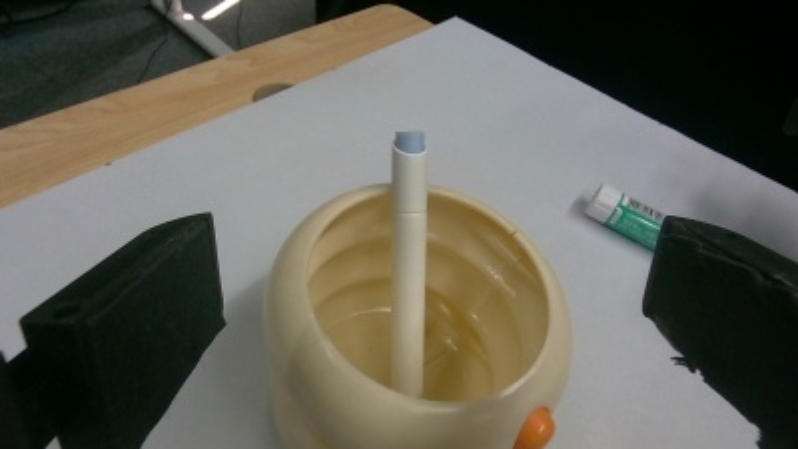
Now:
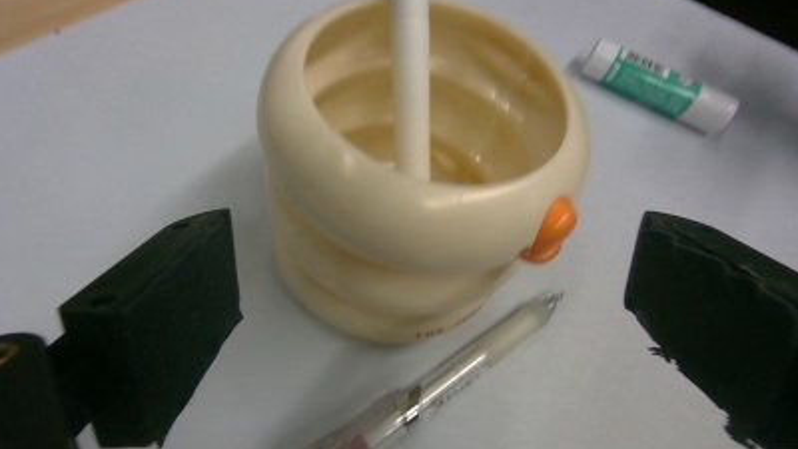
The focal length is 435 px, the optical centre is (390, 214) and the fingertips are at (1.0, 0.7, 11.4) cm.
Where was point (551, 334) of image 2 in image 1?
out of view
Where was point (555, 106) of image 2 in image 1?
[540, 298]
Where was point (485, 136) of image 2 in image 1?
[481, 299]
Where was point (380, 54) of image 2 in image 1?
[382, 228]
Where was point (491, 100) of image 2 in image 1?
[487, 270]
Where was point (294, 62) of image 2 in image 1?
[304, 250]
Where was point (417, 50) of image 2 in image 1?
[415, 242]
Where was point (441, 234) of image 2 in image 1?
[420, 445]
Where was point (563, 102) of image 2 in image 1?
[546, 295]
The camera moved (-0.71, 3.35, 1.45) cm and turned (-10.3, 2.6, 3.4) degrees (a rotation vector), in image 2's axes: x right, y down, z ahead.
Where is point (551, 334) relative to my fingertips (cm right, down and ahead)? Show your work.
Same point in image 1: out of view, so can't triangulate
Depth ≈ 19.7 cm
Right of the camera = (x - centre x) × depth / focal length = (551 - 390) × 19.7 / 435 = 7.3 cm
Down from the camera = (y - centre y) × depth / focal length = (334 - 214) × 19.7 / 435 = 5.4 cm
Offset = (right, down, depth) - fingertips = (7.3, 5.4, 19.7) - (1.0, 0.7, 11.4) = (6.3, 4.7, 8.3) cm
Between the fingers? no
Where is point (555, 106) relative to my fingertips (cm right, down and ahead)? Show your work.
Same point in image 1: (540, 298)
Lens distortion: small
Corrected for the turn = (540, 298) rotated by (10.3, -2.6, -3.4) degrees = (518, 210)
Parallax in y = 210 - 106 = 104 px
Pixels from centre = 210 - 214 = -4 px
Depth = (focal length × move down - pixels from centre × move ahead) / parallax = (435 × 3.35 - (-4) × 1.45) / 104 = (1457.25 - (-5.8)) / 104 = 1463.05 / 104 = 14.1 cm
Right of the camera = (x - centre x) × depth / focal length = (555 - 390) × 14.1 / 435 = 5.3 cm
Down from the camera = (y - centre y) × depth / focal length = (106 - 214) × 14.1 / 435 = -3.5 cm
Offset = (right, down, depth) - fingertips = (5.3, -3.5, 14.1) - (1.0, 0.7, 11.4) = (4.3, -4.2, 2.7) cm
Between the fingers? no
